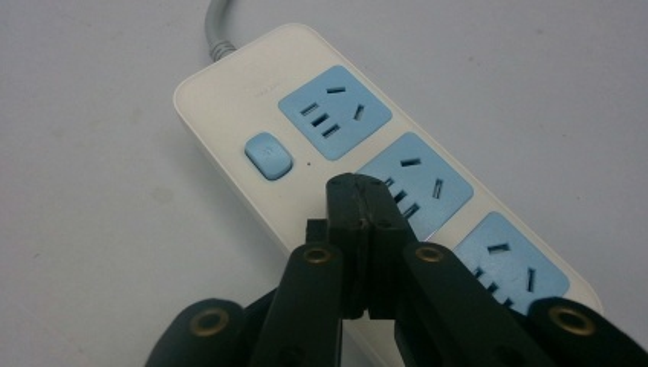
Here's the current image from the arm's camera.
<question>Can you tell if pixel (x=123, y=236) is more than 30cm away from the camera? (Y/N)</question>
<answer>N</answer>
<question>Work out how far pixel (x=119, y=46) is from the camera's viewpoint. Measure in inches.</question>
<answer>It's roughly 6.9in from the lens.</answer>
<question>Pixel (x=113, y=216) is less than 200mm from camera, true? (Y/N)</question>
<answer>Y</answer>
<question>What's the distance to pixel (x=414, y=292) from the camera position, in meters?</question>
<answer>Maybe 0.065m.</answer>
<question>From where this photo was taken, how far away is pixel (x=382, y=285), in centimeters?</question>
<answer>About 7.6cm from the camera.</answer>
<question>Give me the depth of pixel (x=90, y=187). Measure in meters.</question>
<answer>The camera is 0.144m from pixel (x=90, y=187).</answer>
